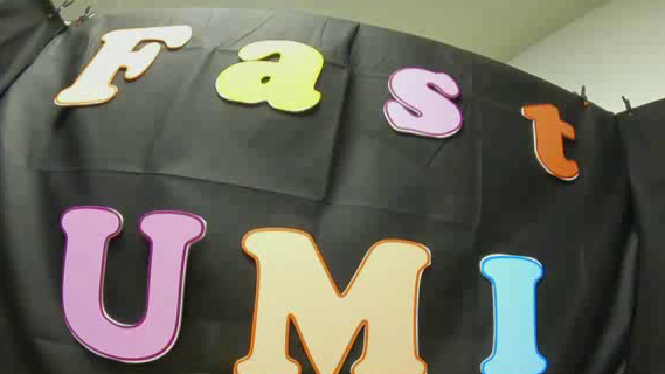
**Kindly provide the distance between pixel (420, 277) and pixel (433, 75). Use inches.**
I get 23.2 in.

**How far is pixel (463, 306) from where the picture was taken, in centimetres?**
I'd say 62.5 cm.

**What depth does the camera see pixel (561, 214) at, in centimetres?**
That's 74.0 cm.

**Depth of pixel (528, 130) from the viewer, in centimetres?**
It's 85.5 cm away.

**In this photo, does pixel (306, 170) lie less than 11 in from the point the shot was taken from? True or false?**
False

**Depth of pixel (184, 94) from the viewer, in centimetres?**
The camera is 77.1 cm from pixel (184, 94).

